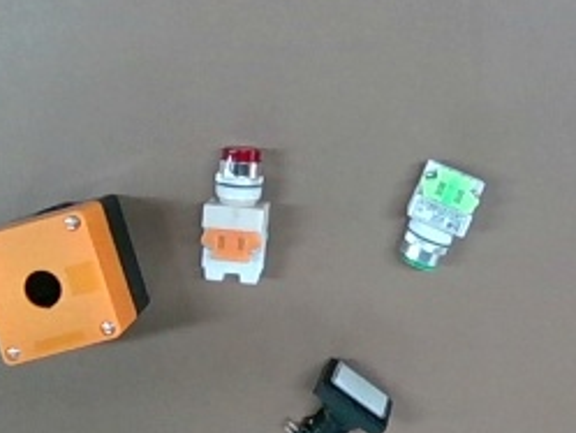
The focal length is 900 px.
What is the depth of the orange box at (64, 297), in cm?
51.2
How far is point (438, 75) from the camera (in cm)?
55.6
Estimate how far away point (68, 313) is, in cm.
51.0
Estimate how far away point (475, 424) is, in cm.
58.6
